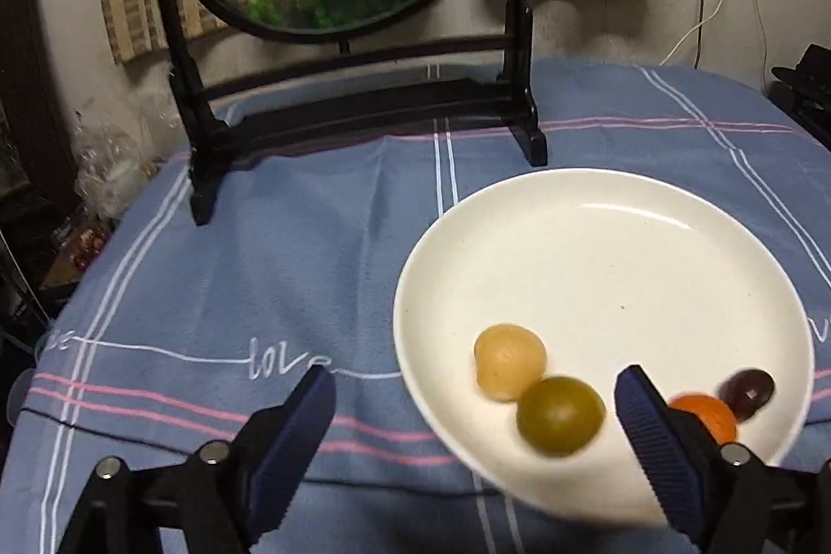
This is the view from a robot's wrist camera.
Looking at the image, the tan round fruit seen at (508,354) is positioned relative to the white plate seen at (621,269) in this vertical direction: down.
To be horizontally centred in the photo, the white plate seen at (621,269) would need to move left.
